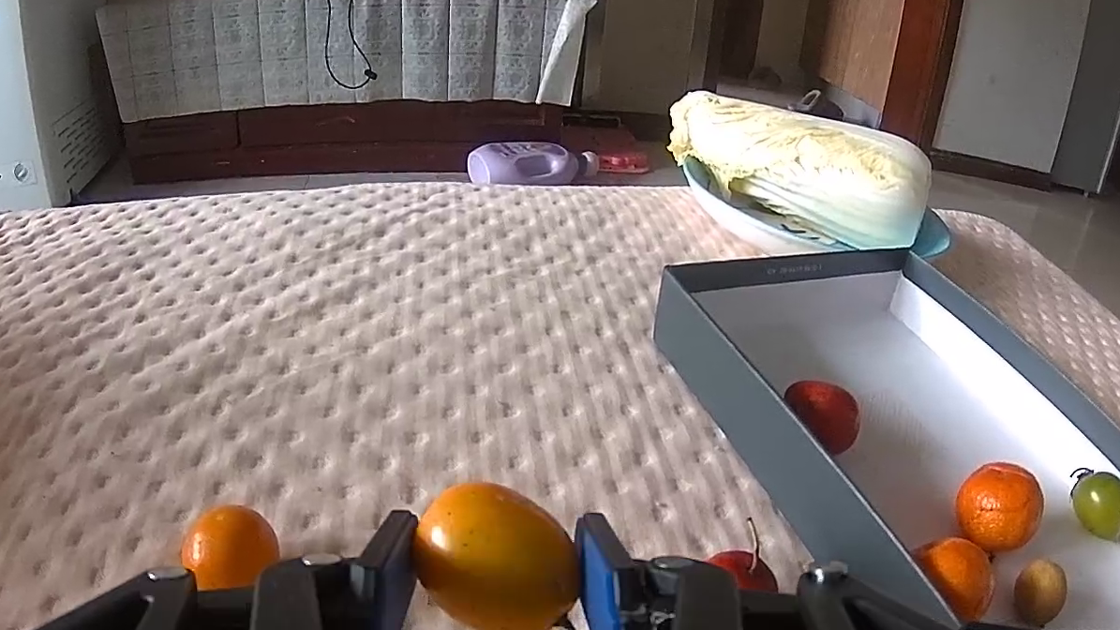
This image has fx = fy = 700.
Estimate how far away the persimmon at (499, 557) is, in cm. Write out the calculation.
True span ≈ 2.9 cm
Opposite edges: (465, 626), (529, 499)
Span in the image = √((529 − 465)² + (626 − 499)²) = 142 px
Depth = focal length × true span ÷ span in the image = 700 × 2.9 ÷ 142 = 14.3 cm
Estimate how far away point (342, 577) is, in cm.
10.8
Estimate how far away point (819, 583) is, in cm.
9.4
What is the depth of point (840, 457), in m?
0.275
